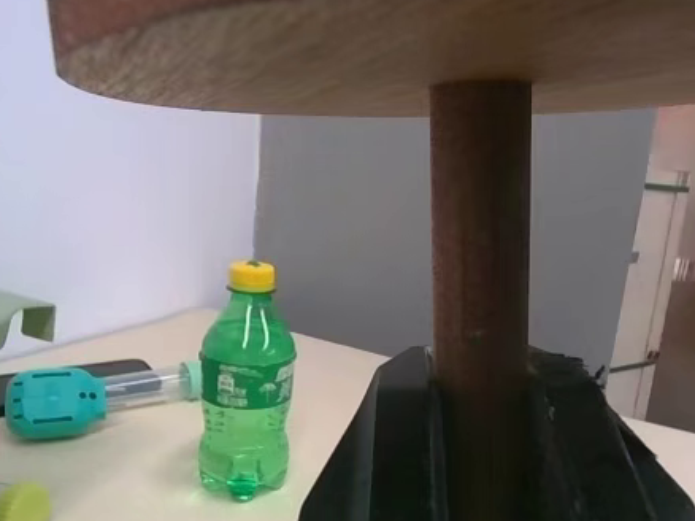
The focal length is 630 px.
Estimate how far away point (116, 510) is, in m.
0.40
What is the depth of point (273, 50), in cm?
6.0
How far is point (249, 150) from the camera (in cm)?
89.6
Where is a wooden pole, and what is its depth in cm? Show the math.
Pixel: (483, 339)
Opposite edges: (438, 382), (524, 382)
Apparent span = 524 - 438 = 86 px
Actual span ~ 1.1 cm
Distance from the camera = focal length * actual span / apparent span = 630 * 1.1 / 86 = 8.1 cm
